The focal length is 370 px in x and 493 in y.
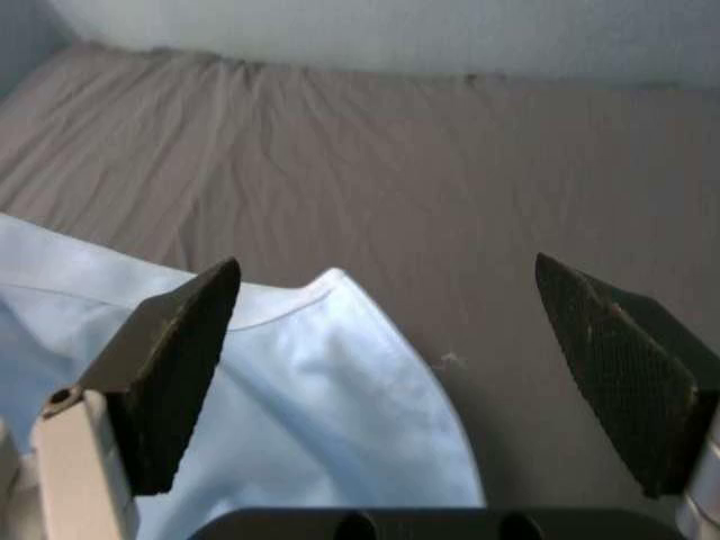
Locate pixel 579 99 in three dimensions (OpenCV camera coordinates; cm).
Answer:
(22.4, -13.0, 36.7)

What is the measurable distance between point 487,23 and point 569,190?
0.17m

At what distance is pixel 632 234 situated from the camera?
0.29 m

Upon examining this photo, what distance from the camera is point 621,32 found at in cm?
32.8

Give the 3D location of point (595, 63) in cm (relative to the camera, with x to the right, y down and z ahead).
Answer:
(23.1, -15.2, 35.3)

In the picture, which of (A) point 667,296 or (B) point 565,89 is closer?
(A) point 667,296

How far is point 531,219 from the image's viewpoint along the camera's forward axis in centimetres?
32.1

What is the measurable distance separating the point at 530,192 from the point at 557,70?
4.69 inches

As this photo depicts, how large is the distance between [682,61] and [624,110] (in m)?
0.05

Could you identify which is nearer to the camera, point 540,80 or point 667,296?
point 667,296

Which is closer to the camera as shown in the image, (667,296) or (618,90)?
(667,296)

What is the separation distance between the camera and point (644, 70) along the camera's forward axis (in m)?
0.34

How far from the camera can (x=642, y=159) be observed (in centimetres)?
31.4

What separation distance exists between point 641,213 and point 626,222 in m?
0.01

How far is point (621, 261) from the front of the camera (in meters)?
0.28

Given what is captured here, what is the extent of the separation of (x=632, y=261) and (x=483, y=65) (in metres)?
0.23

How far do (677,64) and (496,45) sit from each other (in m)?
0.16

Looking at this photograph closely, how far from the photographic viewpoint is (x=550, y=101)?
1.242ft

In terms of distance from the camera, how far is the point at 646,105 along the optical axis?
33.8 cm

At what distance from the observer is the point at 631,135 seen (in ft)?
1.08

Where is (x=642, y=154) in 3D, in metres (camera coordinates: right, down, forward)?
(0.248, -0.076, 0.316)
